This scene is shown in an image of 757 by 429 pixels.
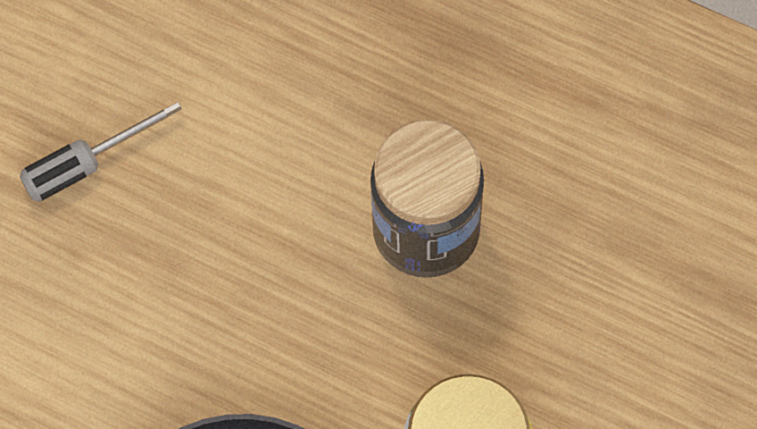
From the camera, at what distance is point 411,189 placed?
47.87 inches

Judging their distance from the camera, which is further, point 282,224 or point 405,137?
point 282,224

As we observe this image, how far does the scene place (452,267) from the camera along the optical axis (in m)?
1.292

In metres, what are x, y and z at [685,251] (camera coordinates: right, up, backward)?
(0.183, -0.022, -1.307)

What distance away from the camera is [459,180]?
121.8cm

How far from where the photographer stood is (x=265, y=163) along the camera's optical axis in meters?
1.332

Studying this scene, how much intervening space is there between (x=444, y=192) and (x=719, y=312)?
19.5 centimetres

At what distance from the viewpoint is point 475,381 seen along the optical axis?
1162 millimetres

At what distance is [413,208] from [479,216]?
0.215 feet

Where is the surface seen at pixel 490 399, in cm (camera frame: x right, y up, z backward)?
(5.9, -9.8, -115.8)

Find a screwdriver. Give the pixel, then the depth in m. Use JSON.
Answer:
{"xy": [78, 160], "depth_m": 1.310}

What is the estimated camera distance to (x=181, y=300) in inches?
51.22

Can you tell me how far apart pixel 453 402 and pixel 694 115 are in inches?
11.25

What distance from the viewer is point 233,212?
1321 mm

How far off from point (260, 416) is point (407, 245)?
0.128 metres

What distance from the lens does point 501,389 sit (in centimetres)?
116.0

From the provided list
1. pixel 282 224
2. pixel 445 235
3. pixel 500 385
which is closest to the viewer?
pixel 500 385

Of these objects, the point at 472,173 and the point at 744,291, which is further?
the point at 744,291
